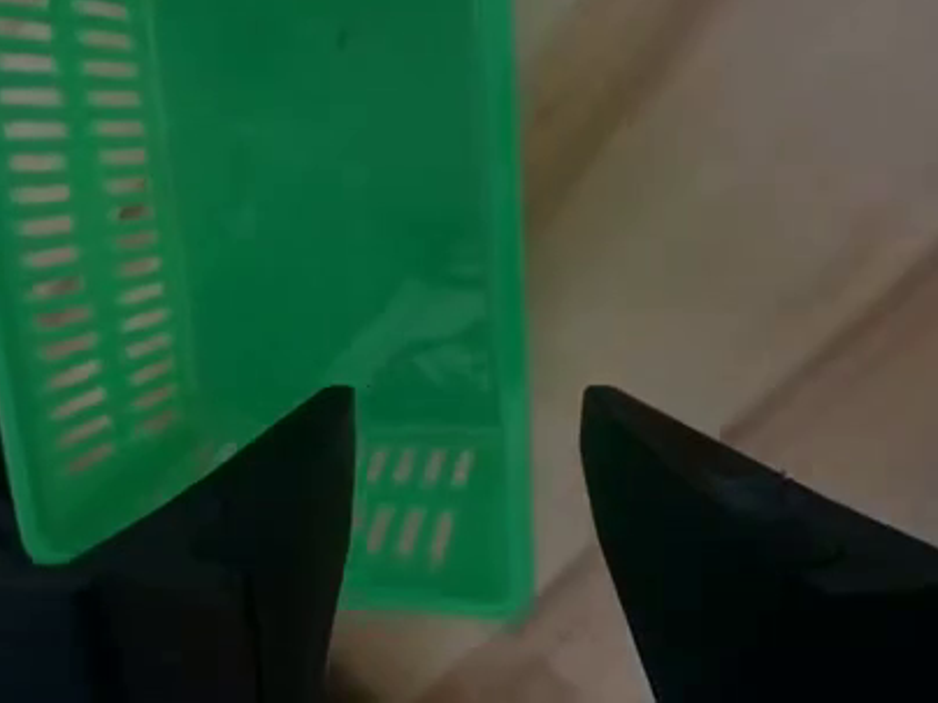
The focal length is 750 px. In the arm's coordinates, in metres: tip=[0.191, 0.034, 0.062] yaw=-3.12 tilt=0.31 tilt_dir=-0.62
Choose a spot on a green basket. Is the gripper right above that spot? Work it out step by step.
Green basket: pixel (226, 29)
Where the gripper would land: (505, 372)
Gap right in the picture ≈ -0.075 m
Gap up in the picture ≈ 0.072 m
Picture right, in the arm's axes = (cos(yaw), sin(yaw)) = (cos(-3.12), sin(-3.12)) = (-1.000, -0.022)
Picture up, in the arm's axes = (-sin(yaw), cos(yaw)) = (0.022, -1.000)
Move = gap right * picture right + gap up * picture up = -0.075 * (-1.000, -0.022) + 0.072 * (0.022, -1.000) = (0.077, -0.070) m
Goal = tip + move = (0.191, 0.034) + (0.077, -0.070) = (0.268, -0.036) m
Length of the move = sqrt(0.077^2 + (-0.070)^2) = 0.104 m
Lined up (within 0.02 m)? 0.104 >= 0.02, so no
